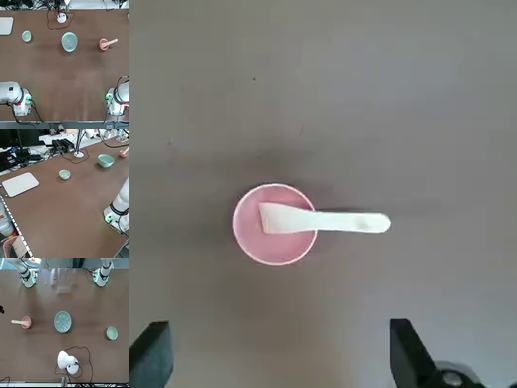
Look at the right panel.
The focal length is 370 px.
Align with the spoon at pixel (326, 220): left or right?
Right.
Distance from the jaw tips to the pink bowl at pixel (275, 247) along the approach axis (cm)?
Roughly 39.6 centimeters.
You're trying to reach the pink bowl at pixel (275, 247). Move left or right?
Left.
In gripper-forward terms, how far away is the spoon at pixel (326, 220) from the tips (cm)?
Roughly 34.8 centimeters.
